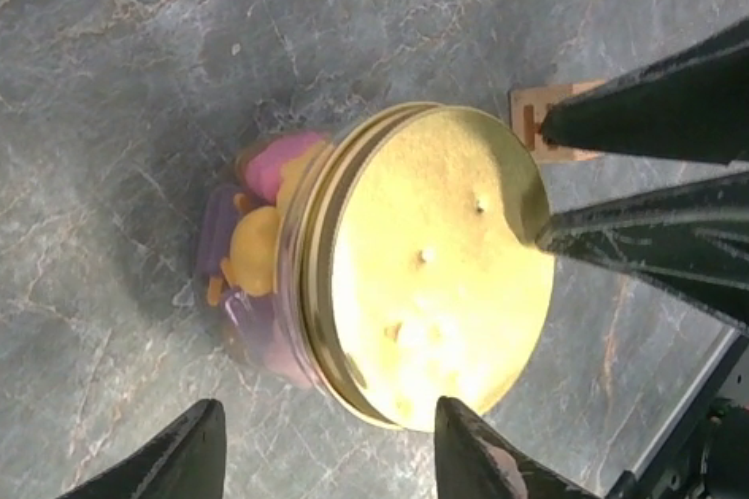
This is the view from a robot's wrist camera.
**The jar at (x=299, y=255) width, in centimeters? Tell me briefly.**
In reality, the jar at (x=299, y=255) is 9.0 cm wide.

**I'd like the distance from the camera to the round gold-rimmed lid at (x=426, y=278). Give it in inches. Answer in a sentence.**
In this image, the depth of the round gold-rimmed lid at (x=426, y=278) is roughly 6.7 in.

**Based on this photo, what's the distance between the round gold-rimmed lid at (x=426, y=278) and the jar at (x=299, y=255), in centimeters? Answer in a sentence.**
The actual distance between the round gold-rimmed lid at (x=426, y=278) and the jar at (x=299, y=255) is close to 3.3 cm.

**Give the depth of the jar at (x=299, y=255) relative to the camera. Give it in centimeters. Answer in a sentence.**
The distance between the lens and the jar at (x=299, y=255) is 16.0 cm.

